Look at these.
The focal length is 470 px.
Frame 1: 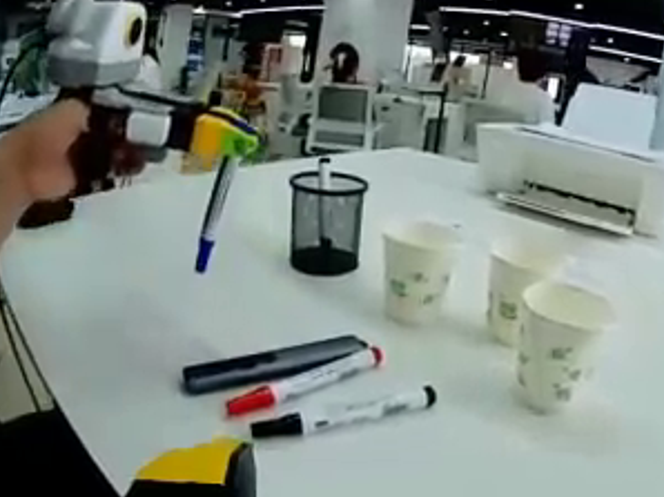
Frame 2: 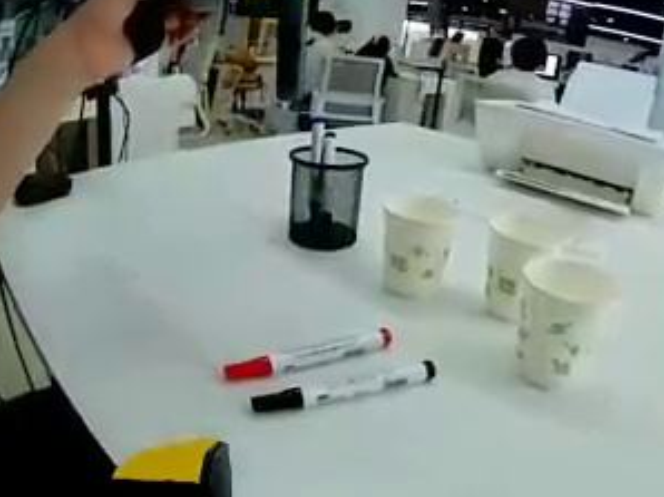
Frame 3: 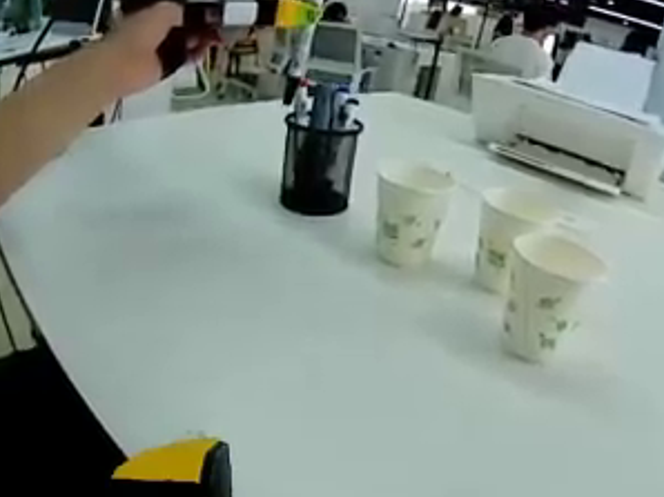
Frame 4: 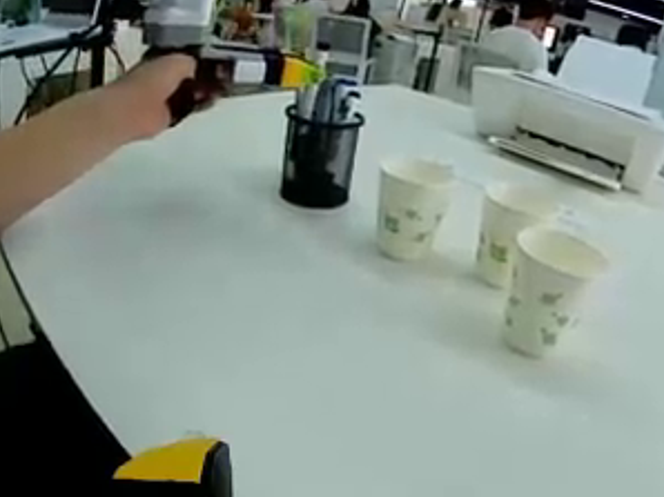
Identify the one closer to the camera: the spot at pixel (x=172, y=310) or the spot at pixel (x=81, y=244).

spot at pixel (x=172, y=310)

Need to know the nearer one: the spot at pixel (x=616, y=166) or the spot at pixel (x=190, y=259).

spot at pixel (x=190, y=259)

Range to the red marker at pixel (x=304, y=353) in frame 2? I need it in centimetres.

33.8

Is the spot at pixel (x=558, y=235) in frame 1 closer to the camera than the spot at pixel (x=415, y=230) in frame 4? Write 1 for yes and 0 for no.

0

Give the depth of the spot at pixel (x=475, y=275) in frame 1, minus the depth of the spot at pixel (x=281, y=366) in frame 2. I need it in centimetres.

22.6

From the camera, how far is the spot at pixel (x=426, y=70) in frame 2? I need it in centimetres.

379.2

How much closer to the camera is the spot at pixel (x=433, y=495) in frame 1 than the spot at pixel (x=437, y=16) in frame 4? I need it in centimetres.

339.0

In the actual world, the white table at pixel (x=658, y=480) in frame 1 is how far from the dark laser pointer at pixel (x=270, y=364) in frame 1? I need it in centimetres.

29.0

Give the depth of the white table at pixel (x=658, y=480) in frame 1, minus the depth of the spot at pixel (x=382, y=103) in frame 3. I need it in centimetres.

-98.0

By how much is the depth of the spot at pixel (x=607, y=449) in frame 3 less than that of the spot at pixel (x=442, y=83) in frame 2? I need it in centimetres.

352.5

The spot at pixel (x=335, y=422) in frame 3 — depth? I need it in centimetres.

27.0

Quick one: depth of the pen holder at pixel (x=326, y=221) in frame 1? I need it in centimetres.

50.2

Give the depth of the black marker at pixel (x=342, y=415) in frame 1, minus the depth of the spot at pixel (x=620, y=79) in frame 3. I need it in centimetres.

-63.3

